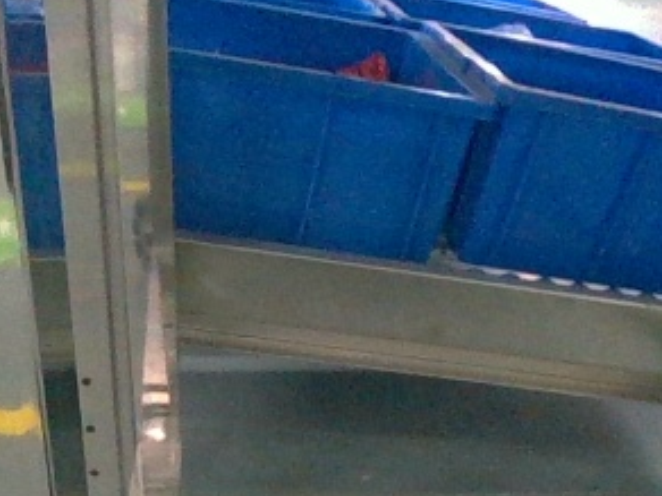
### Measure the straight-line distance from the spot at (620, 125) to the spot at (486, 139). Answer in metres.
Approximately 0.116 m

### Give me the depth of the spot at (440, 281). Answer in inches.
Approximately 33.3 in

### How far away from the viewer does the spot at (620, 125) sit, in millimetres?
Approximately 867 mm

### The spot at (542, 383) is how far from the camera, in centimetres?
Approximately 90.5 cm

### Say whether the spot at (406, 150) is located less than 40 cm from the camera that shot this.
No

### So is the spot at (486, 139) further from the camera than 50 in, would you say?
No

